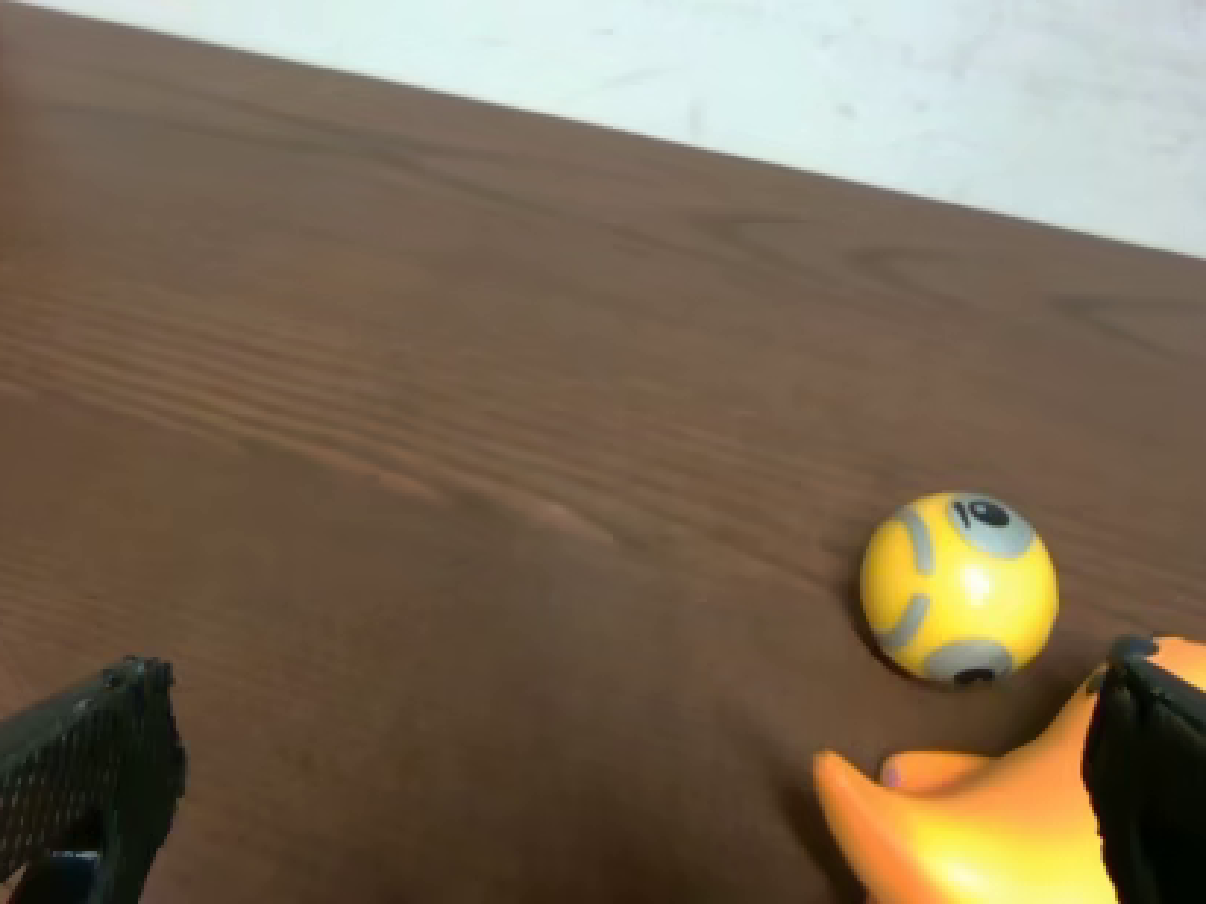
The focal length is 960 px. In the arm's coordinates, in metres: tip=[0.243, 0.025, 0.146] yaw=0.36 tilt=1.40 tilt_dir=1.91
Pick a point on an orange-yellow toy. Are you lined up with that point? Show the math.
Orange-yellow toy: pixel (975, 832)
Spot straight below the gripper: below the image
Error right in the image ≈ 0.093 m
Error up in the image ≈ 0.049 m
Image right, in the arm's axes = (cos(yaw), sin(yaw)) = (cos(0.36), sin(0.36)) = (0.936, 0.352)
Image up, in the arm's axes = (-sin(yaw), cos(yaw)) = (-0.352, 0.936)
Move = error right × image right + error up × image up = 0.093 × (0.936, 0.352) + 0.049 × (-0.352, 0.936) = (0.070, 0.079) m
Goal = tip + move = (0.243, 0.025) + (0.070, 0.079) = (0.313, 0.104) m
Distance to move = √(0.070² + 0.079²) = 0.106 m
Lined up (within 0.02 m)? 0.106 ≥ 0.02, so no
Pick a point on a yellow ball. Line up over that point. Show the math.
Yellow ball: pixel (955, 565)
Spot straight below the gripper: below the image
Error right in the image ≈ 0.114 m
Error up in the image ≈ 0.132 m
Image right, in the arm's axes = (cos(yaw), sin(yaw)) = (cos(0.36), sin(0.36)) = (0.936, 0.352)
Image up, in the arm's axes = (-sin(yaw), cos(yaw)) = (-0.352, 0.936)
Move = error right × image right + error up × image up = 0.114 × (0.936, 0.352) + 0.132 × (-0.352, 0.936) = (0.060, 0.164) m
Goal = tip + move = (0.243, 0.025) + (0.060, 0.164) = (0.303, 0.189) m
Distance to move = √(0.060² + 0.164²) = 0.175 m
Lined up to begin with (within 0.02 m)? 0.175 ≥ 0.02, so no
